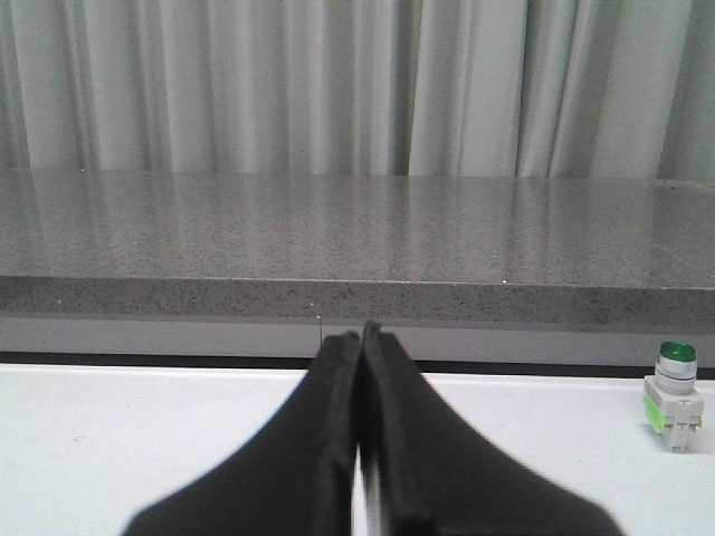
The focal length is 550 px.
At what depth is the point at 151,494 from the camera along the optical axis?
387 millimetres

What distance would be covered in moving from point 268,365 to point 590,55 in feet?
2.837

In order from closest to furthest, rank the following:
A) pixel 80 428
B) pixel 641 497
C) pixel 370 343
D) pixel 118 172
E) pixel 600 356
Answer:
pixel 370 343
pixel 641 497
pixel 80 428
pixel 600 356
pixel 118 172

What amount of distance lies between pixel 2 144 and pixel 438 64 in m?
0.914

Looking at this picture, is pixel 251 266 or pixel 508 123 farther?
pixel 508 123

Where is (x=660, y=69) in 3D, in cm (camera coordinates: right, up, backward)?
(57.9, 33.2, -105.8)

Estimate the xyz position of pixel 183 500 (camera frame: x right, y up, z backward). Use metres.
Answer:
(-0.019, -0.029, -0.062)

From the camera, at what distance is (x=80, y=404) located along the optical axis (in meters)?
0.492

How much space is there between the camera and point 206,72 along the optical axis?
3.690 ft

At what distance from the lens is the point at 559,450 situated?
16.97 inches

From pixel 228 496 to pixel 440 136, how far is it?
1095 mm

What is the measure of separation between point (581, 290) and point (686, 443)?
146 mm

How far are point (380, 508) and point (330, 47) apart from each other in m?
1.074

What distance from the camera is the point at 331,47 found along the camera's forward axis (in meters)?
1.068

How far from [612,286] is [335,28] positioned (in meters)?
0.772

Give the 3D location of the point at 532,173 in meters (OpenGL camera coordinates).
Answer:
(0.347, 0.139, -1.097)

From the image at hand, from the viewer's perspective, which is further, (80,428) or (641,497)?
(80,428)

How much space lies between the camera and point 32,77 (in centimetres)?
109.0

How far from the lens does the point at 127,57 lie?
3.634 ft

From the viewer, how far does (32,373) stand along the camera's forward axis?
543mm

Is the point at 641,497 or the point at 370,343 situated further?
the point at 641,497

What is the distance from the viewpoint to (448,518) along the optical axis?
0.056m

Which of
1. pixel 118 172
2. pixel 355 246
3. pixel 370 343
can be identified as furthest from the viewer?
pixel 118 172
